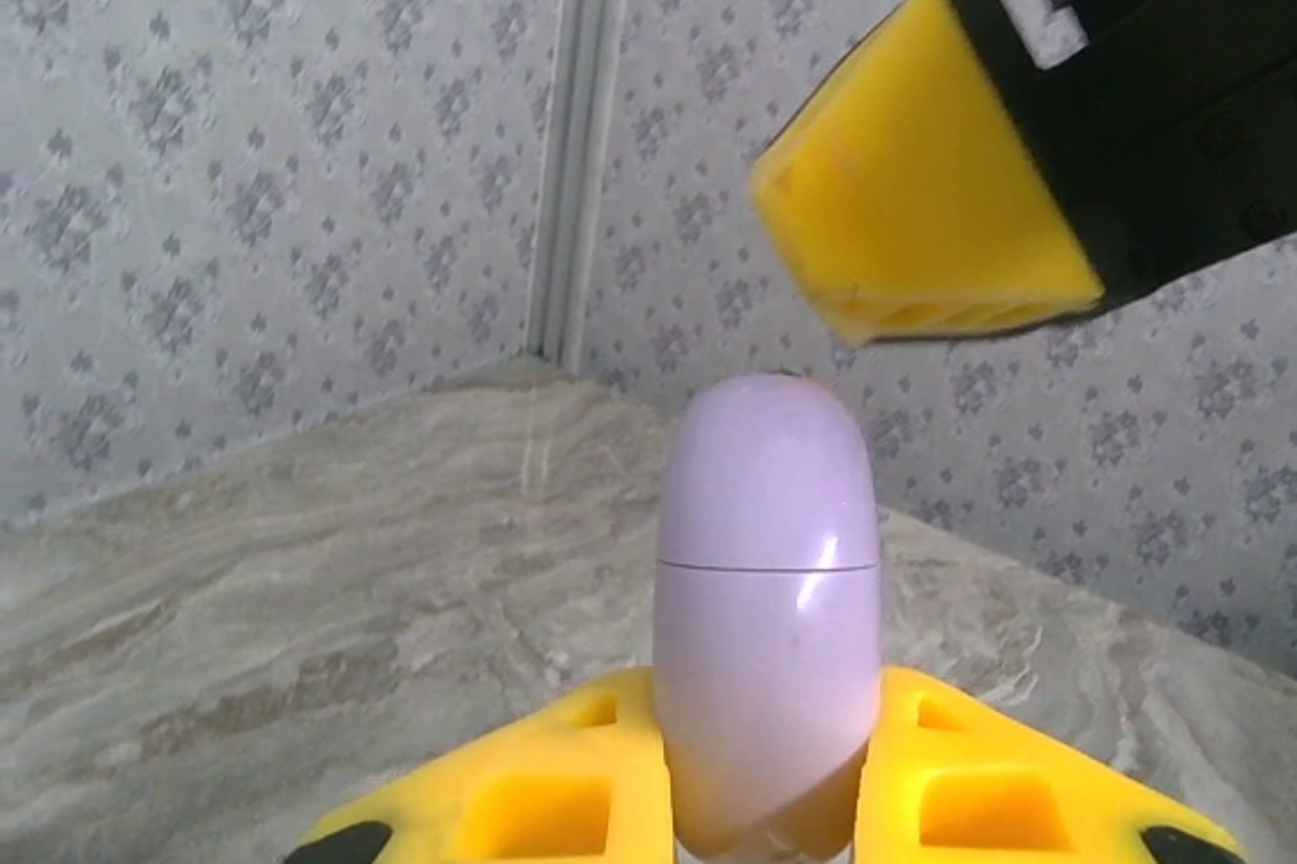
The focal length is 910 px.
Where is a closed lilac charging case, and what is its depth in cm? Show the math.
Location: (768, 600)
Endpoints: (655, 622), (881, 622)
Span in the image = 881 - 655 = 226 px
True span: about 1.9 cm
Distance = focal length * true span / span in the image = 910 * 1.9 / 226 = 7.7 cm
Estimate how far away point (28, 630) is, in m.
0.446
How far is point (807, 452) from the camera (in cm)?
7.9
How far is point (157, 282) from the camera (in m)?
0.562
